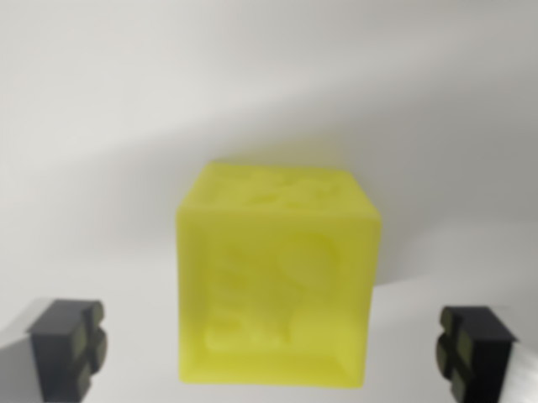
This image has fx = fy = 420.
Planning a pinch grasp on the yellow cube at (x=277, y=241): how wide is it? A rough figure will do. 0.05 m
